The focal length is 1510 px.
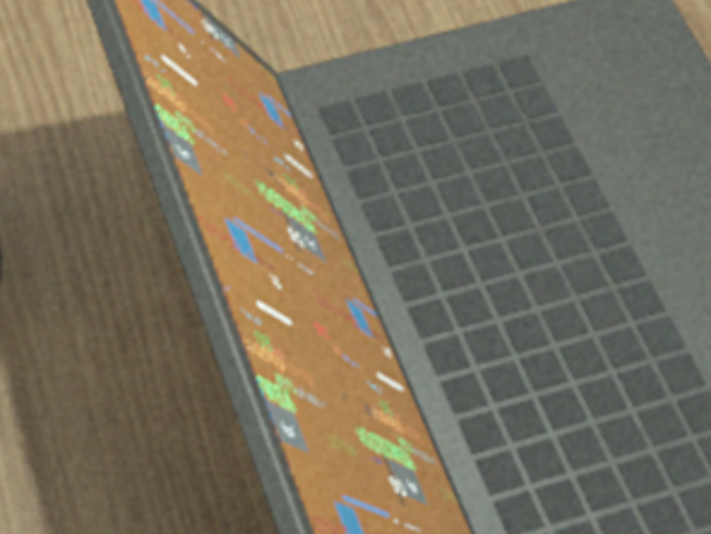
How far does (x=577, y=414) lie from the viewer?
673mm

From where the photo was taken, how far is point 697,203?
28.96 inches

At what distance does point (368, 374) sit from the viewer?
0.613 m

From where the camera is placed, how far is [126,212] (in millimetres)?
709

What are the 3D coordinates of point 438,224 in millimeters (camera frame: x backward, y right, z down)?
(-711, 38, -20)

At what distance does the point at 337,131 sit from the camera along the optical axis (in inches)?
28.75

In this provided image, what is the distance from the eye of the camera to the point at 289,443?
19.06 inches

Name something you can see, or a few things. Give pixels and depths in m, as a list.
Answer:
- laptop [527,342]: 0.687 m

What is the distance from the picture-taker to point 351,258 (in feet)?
2.254

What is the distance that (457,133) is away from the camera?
2.420 ft
